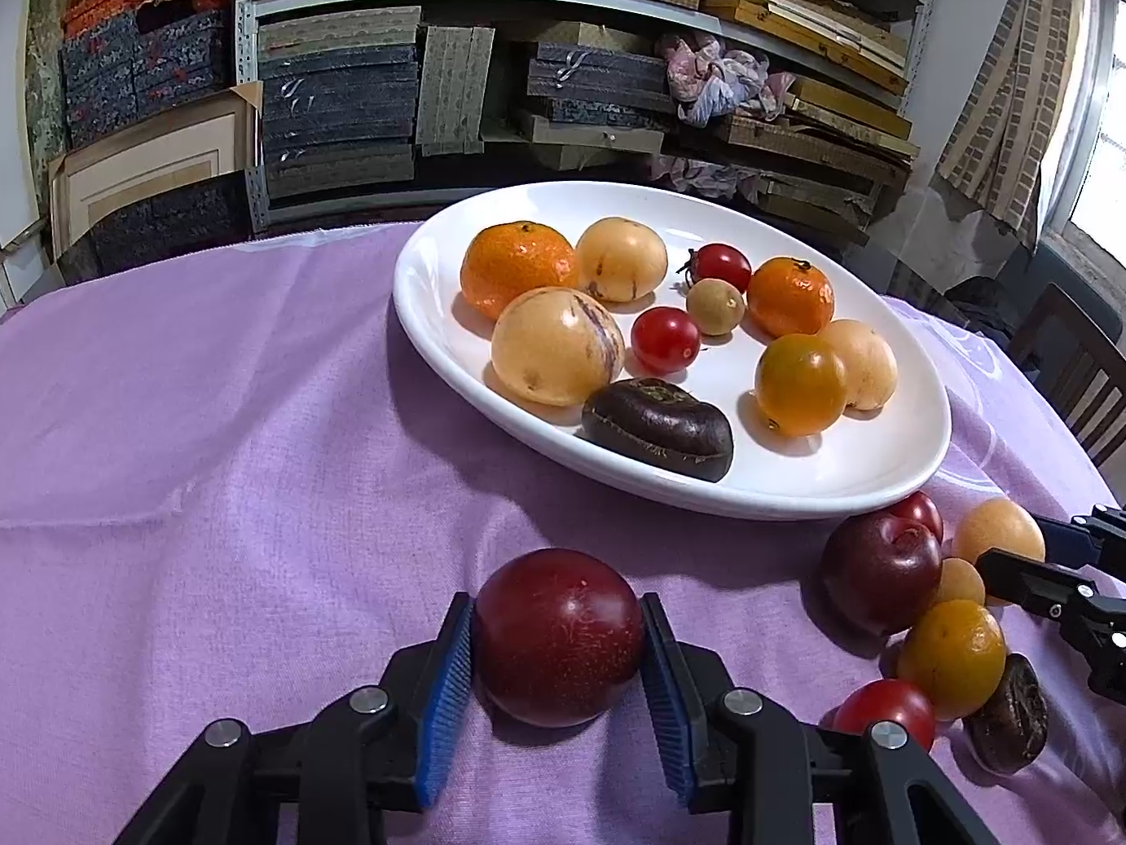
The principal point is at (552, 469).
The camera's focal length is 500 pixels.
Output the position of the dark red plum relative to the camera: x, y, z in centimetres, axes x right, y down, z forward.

(0.0, 3.1, 9.5)

